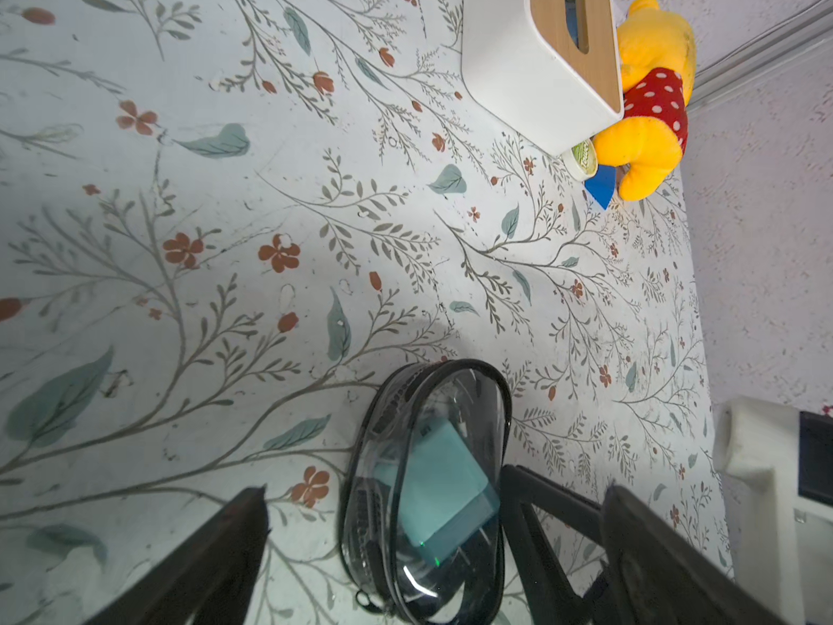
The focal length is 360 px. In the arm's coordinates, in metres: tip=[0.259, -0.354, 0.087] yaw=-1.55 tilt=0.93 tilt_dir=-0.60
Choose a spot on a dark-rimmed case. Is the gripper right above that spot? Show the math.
Dark-rimmed case: pixel (427, 483)
Where the gripper would land: (333, 464)
Offset right in the picture ≈ 0.027 m
Offset up in the picture ≈ -0.006 m
Picture right, in the arm's axes = (cos(yaw), sin(yaw)) = (cos(-1.55), sin(-1.55)) = (0.021, -1.000)
Picture up, in the arm's axes = (-sin(yaw), cos(yaw)) = (1.000, 0.021)
Move = offset right * picture right + offset up * picture up = 0.027 * (0.021, -1.000) + (-0.006) * (1.000, 0.021) = (-0.005, -0.027) m
Goal = tip + move = (0.259, -0.354) + (-0.005, -0.027) = (0.254, -0.381) m
Length of the move = sqrt((-0.005)^2 + (-0.027)^2) = 0.027 m
Lined up (within 0.02 m)? 0.027 >= 0.02, so no
